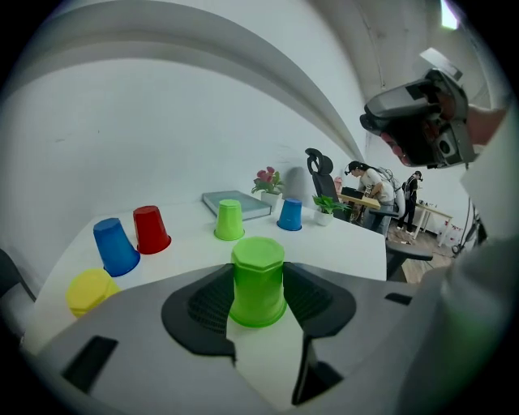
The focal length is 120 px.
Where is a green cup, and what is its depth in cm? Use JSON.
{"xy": [229, 224], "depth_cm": 25.0}
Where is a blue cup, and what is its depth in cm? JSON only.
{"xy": [289, 220], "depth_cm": 31.6}
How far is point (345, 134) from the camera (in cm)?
128.6
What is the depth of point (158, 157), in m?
0.343
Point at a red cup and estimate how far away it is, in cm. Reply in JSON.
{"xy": [154, 240], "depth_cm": 18.1}
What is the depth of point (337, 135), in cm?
129.1
